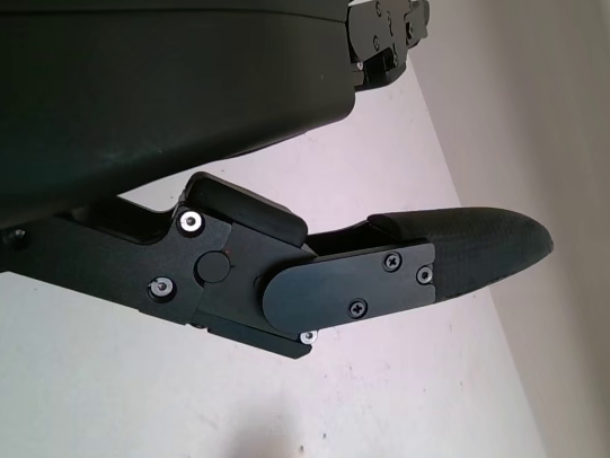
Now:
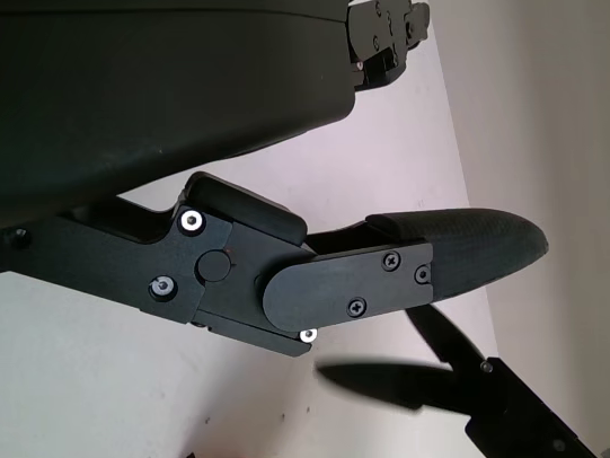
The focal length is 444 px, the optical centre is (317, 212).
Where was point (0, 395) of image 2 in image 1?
out of view
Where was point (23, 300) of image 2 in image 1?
[52, 407]
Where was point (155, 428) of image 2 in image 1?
out of view
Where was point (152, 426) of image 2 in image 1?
out of view
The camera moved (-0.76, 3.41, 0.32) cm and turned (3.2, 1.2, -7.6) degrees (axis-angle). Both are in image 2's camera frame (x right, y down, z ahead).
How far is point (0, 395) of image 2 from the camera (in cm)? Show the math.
In image 1: out of view, so can't triangulate
Depth ≈ 13.6 cm
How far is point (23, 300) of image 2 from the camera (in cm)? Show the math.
In image 1: (52, 407)
Lens distortion: small
With the camera's turn undone = (52, 407) rotated by (-3.2, -1.2, 7.6) degrees = (6, 401)
Parallax in y = 401 - 300 = 101 px
Pixels from centre = 401 - 212 = 189 px
Depth = (focal length * move down - pixels from centre * move ahead) / parallax = (444 * 3.41 - 189 * 0.32) / 101 = (1514.04 - 60.48) / 101 = 1453.56 / 101 = 14.4 cm
